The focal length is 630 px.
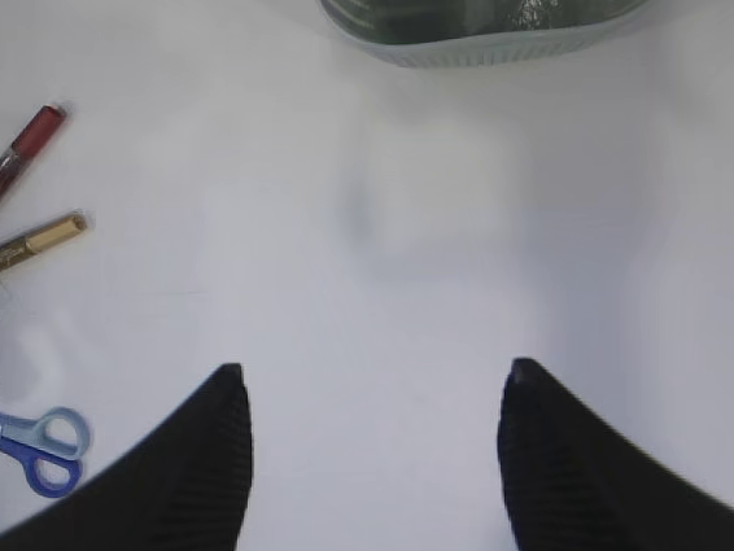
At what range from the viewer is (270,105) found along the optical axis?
1.184 feet

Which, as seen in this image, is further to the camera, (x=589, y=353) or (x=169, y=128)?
(x=169, y=128)

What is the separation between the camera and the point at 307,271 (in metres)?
0.36

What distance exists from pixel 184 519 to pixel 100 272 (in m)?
0.34

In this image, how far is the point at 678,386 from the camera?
33.3 centimetres

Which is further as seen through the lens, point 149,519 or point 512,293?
point 512,293

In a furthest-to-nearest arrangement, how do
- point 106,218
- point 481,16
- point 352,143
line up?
point 106,218, point 352,143, point 481,16

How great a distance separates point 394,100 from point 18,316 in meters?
0.27

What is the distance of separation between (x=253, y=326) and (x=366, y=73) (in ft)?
0.52

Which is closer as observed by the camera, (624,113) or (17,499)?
(624,113)

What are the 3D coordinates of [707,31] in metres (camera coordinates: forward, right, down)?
(0.314, 0.171, -0.123)

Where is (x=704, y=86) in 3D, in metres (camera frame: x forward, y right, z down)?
(0.317, 0.171, -0.096)

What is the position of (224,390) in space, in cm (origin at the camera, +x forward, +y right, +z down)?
(10.4, -2.3, 1.9)

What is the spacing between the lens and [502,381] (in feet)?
1.15

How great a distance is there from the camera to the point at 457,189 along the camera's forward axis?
1.133 feet

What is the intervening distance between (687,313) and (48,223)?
0.37 meters

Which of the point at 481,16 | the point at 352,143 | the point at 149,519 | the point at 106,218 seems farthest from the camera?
the point at 106,218

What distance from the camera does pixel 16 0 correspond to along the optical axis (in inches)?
15.16

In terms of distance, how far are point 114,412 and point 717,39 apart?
395mm

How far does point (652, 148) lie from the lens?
32.4cm

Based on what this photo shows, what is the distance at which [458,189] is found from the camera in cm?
34.5

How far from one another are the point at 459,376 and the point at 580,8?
20.2 centimetres

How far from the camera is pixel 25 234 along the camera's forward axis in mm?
397
